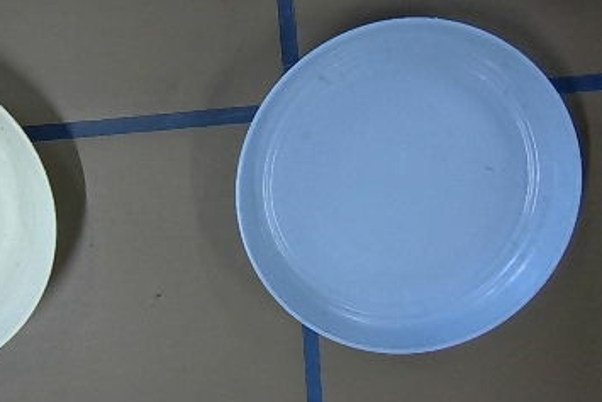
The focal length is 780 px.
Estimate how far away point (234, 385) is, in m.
0.509
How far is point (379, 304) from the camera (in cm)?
49.0
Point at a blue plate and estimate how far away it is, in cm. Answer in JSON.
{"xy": [411, 177], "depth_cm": 47.9}
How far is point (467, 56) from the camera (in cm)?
45.6
